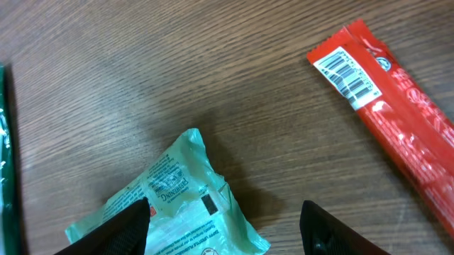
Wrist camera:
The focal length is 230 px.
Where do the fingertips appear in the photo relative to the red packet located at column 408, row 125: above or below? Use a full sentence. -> The fingertips appear below the red packet located at column 408, row 125 in the photo.
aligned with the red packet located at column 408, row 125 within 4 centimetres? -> nope
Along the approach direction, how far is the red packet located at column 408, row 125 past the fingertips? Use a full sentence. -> The approach depth from the fingertips to the red packet located at column 408, row 125 is about 25 millimetres.
